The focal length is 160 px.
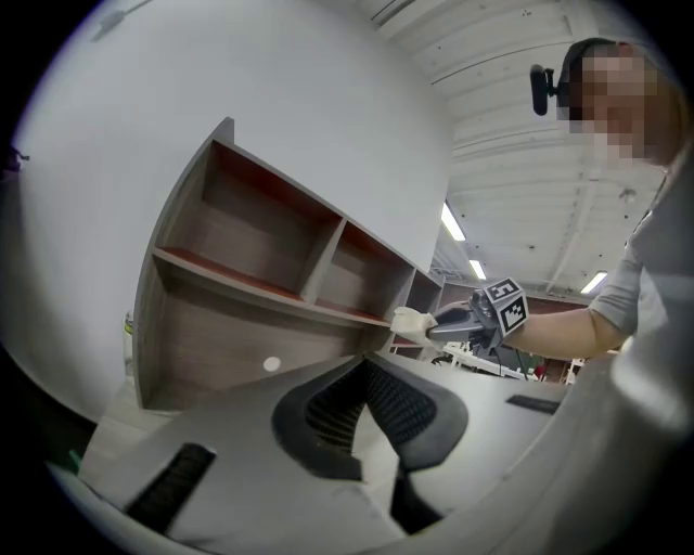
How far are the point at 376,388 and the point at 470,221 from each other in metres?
3.176

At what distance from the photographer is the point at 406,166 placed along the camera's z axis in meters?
0.660

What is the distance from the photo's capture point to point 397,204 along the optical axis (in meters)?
0.648

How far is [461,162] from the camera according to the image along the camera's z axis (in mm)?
1455

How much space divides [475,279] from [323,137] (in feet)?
18.442

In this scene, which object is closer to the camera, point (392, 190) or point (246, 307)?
point (246, 307)

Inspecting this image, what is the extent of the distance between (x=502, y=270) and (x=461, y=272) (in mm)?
1208

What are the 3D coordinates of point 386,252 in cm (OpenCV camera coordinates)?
(9.9, -6.6, 48.0)

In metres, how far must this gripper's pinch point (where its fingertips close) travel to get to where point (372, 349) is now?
0.480

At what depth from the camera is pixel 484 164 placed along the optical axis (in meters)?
1.317

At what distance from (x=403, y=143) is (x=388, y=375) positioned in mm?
905

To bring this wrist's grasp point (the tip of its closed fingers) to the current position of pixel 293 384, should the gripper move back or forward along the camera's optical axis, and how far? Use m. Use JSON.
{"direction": "back", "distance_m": 0.050}

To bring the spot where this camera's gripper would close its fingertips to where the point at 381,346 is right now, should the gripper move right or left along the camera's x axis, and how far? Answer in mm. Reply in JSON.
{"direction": "right", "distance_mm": 85}

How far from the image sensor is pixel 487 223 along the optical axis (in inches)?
86.70

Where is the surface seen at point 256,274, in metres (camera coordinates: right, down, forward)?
(-0.239, 0.002, 0.369)

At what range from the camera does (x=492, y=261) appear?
10.518 feet

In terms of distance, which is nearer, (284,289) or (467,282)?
(284,289)

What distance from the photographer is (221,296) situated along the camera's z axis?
1.051 ft

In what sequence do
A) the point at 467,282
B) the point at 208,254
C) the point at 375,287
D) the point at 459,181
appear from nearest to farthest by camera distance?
the point at 208,254, the point at 375,287, the point at 459,181, the point at 467,282

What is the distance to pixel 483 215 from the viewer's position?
208.1cm

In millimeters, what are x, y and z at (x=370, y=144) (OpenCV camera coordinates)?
(65, -495, 528)

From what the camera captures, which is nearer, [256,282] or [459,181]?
[256,282]

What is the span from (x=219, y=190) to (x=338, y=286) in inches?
16.56

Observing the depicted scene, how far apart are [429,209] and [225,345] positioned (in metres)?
1.024

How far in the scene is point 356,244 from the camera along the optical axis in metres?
0.507

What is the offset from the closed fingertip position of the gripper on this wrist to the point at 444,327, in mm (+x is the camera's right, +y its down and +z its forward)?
(156, 45, 157)

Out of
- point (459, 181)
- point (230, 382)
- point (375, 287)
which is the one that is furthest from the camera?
point (459, 181)
